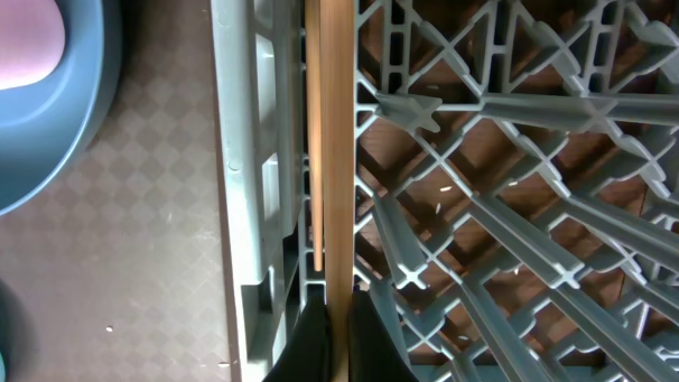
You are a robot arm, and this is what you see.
> What's the distance to the point at (254,162) from the camera position? Report lengths in centimetres. A rough figure will do.
It's 11 centimetres away.
> How far off is the point at (75,40) from whoever took this picture? Report lengths in centimetres. A rough figure will do.
The point at (75,40) sits about 18 centimetres away.
> Does the point at (231,20) lie farther from the camera than the point at (95,272)?
No
> If I'm looking through this camera, how far away is the point at (409,40)? Report lengths in centimetres. A rough figure will do.
Approximately 17 centimetres.
> What depth does the camera see the point at (295,44) at? Report lengths in centimetres. A rough figure will do.
Estimated at 16 centimetres.
> depth of the point at (6,252)
Report lengths in centimetres. A rough figure will do.
The point at (6,252) sits about 22 centimetres away.
> Can you measure the point at (75,40) to the point at (409,40)? Report lengths in centimetres. A rough figure will do.
Somewhere around 17 centimetres.
